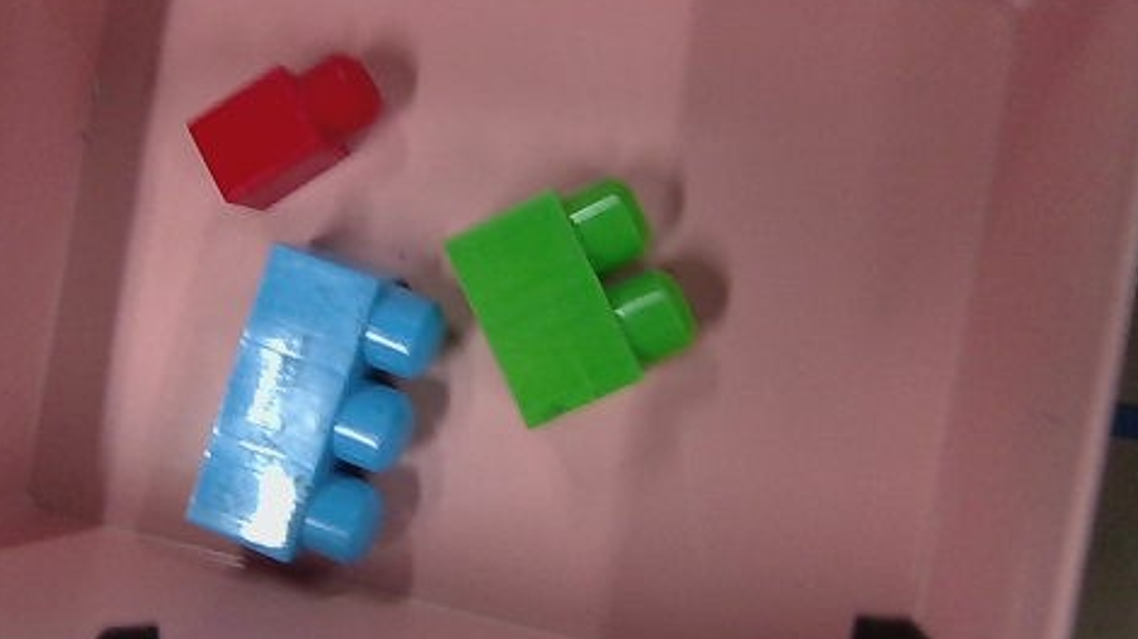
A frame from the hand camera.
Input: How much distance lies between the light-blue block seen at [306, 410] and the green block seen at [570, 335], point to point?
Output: 8.6 centimetres
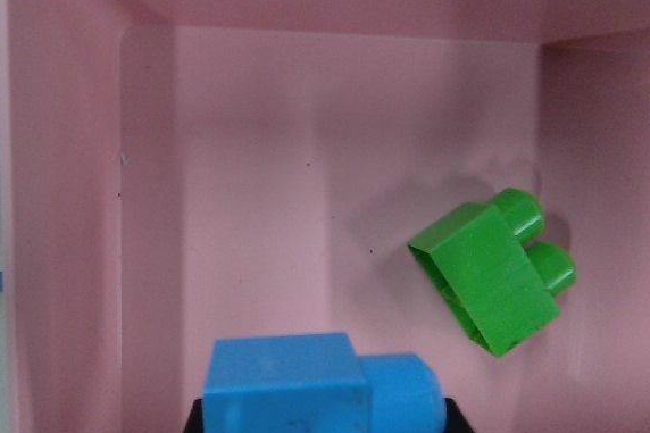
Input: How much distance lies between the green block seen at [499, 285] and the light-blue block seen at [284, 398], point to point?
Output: 15.3 centimetres
